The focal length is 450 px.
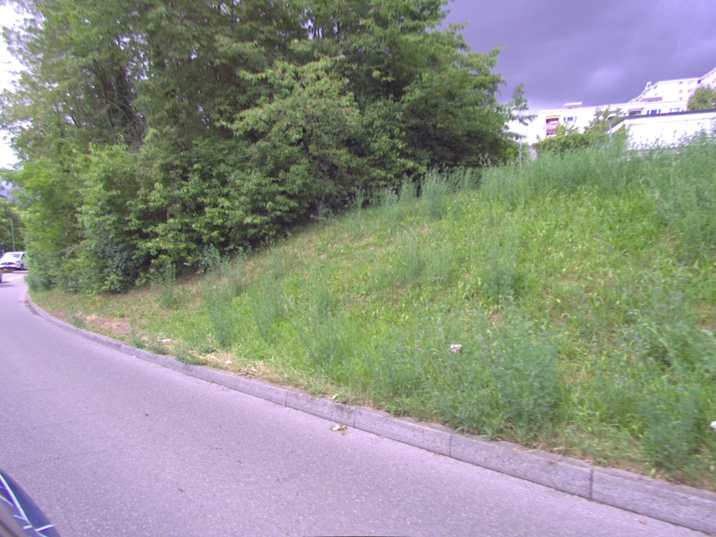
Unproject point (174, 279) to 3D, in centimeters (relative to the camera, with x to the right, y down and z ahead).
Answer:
(-476, 26, 1161)

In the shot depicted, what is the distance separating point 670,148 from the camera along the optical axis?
24.4 feet

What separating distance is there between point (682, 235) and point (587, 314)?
1.73 meters

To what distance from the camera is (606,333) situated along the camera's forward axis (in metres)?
4.24

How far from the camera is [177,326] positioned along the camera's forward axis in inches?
339

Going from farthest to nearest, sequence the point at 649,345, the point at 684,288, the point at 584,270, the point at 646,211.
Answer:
the point at 646,211 > the point at 584,270 > the point at 649,345 > the point at 684,288

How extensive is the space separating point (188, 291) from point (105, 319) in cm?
226

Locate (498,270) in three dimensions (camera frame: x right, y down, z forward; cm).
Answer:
(169, 3, 538)

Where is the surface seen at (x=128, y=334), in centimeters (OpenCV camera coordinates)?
(-456, 128, 893)

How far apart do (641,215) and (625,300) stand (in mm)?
1781

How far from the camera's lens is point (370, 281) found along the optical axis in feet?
23.3

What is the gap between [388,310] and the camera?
6.18 m

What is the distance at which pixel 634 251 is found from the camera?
512 centimetres

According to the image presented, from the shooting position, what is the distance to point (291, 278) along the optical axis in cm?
864

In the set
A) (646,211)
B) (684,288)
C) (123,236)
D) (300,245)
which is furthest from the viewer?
(123,236)

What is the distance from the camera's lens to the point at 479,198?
8473 millimetres

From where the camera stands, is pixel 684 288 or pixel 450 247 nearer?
pixel 684 288

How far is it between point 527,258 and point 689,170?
7.48 feet

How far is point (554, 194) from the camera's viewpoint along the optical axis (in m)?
7.27

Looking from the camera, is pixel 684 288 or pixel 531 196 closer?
pixel 684 288

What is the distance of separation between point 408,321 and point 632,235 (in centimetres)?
288

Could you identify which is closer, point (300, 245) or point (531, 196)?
point (531, 196)

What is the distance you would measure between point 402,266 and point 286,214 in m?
4.70
